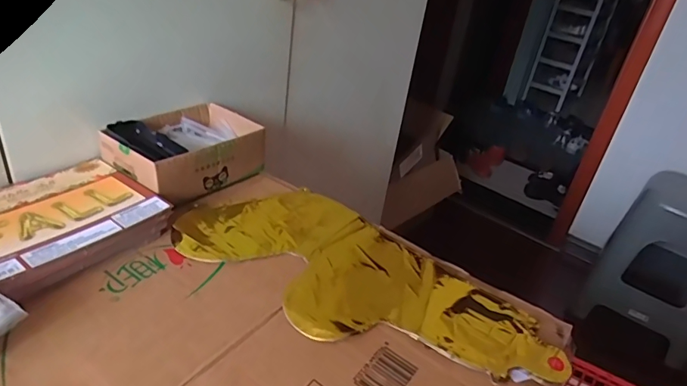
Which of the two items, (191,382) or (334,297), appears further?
(334,297)

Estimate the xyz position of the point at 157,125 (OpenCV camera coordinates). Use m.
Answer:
(-0.269, -0.098, 0.682)

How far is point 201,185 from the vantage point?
0.63 metres

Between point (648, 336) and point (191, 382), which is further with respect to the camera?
point (648, 336)

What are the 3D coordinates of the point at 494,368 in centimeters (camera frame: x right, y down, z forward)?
(14.5, 16.9, 45.3)

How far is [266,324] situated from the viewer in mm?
457

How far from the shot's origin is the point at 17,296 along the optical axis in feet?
1.41

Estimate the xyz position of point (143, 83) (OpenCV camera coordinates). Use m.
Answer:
(-0.382, -0.208, 0.899)

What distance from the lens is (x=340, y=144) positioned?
1347mm

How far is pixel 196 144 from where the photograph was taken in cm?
69.6

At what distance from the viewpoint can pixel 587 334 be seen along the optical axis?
1802mm

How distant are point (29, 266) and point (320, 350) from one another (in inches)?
11.26

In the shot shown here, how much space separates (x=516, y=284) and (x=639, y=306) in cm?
45.9

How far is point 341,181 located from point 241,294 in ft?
3.13

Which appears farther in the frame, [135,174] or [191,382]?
[135,174]

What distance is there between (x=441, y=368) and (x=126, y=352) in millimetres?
286

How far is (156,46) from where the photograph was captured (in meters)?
0.86

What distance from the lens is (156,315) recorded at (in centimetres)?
44.9

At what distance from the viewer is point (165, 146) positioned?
63.3cm

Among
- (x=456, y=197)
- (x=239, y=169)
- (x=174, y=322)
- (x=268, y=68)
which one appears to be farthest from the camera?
(x=456, y=197)

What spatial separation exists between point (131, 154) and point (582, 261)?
197.5cm

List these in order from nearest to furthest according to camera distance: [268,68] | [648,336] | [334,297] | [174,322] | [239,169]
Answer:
[174,322] < [334,297] < [239,169] < [268,68] < [648,336]

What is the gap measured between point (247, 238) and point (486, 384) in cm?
30.7
